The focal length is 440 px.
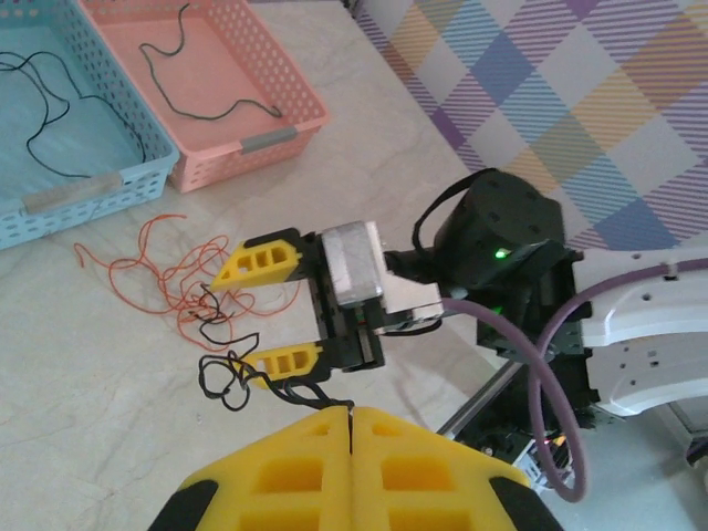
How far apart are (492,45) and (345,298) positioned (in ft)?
2.27

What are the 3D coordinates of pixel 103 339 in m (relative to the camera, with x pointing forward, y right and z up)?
(0.408, -0.231, -0.068)

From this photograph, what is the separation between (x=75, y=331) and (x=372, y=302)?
1.041 feet

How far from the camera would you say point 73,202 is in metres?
0.38

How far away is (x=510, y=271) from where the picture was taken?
0.925ft

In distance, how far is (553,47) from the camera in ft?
2.19

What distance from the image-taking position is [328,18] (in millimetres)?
794

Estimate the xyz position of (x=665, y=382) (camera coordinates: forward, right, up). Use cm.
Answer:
(38.4, 28.4, -10.3)

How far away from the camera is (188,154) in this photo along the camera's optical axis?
0.44 metres

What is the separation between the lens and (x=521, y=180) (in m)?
0.28

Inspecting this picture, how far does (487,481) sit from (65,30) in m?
0.64

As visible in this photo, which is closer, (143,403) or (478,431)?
(143,403)

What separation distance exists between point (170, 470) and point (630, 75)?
75.8cm

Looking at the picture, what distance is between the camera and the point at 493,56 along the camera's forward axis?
2.432 ft

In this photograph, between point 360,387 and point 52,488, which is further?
point 360,387

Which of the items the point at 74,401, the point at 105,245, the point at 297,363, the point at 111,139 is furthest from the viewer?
the point at 111,139

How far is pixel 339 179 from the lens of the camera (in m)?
0.63
